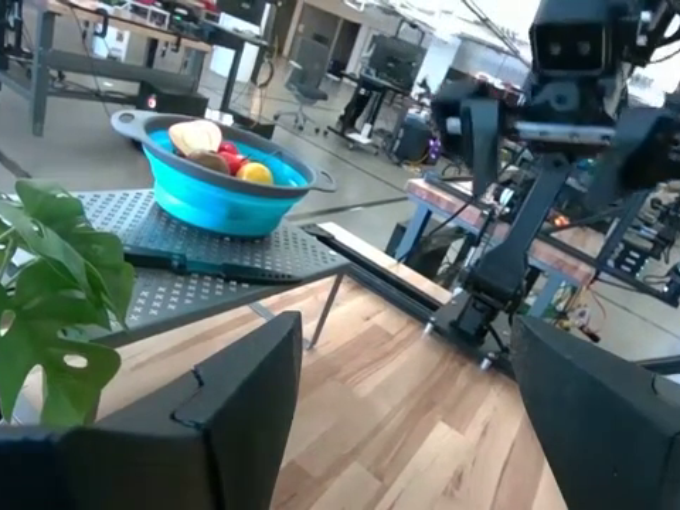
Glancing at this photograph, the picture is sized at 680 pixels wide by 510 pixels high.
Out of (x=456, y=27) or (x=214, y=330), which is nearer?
(x=214, y=330)

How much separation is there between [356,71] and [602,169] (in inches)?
208.19

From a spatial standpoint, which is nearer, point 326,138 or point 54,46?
point 54,46

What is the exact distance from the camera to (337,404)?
0.540 metres

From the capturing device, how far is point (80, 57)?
10.607 feet

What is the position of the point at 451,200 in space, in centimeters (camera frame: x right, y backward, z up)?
(45.3, -184.2, 22.1)

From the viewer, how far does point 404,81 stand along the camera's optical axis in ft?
16.919

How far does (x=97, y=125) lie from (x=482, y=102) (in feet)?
13.264

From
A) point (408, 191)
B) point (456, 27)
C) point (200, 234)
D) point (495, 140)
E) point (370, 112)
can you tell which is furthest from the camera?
point (370, 112)

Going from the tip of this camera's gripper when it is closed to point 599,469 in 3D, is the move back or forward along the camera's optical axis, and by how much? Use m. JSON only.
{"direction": "back", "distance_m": 0.039}

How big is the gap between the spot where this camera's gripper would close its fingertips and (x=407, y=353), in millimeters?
601

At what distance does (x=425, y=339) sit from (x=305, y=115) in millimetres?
5094

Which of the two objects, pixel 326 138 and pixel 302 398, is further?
pixel 326 138

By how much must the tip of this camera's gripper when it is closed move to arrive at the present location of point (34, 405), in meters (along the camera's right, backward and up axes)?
(-0.173, -0.133, -0.058)

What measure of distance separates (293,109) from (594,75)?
17.666 feet

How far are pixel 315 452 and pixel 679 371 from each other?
1.671 ft

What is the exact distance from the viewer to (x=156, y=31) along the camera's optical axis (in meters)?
3.271

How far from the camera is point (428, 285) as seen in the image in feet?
3.047

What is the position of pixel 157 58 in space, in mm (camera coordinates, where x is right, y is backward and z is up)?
(-1475, -3804, 1597)

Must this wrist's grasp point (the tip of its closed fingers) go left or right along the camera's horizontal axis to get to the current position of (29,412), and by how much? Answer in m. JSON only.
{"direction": "left", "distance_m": 0.173}

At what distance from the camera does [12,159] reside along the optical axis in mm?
2707

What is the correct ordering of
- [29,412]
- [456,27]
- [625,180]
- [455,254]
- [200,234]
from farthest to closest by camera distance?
[456,27]
[455,254]
[200,234]
[625,180]
[29,412]

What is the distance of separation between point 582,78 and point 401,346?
480 millimetres

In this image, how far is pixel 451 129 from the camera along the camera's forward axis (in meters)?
0.350

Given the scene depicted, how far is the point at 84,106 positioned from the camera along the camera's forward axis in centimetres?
383.9

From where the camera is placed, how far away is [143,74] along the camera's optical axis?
11.773ft

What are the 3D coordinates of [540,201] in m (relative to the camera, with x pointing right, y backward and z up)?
(0.301, -0.671, 0.079)
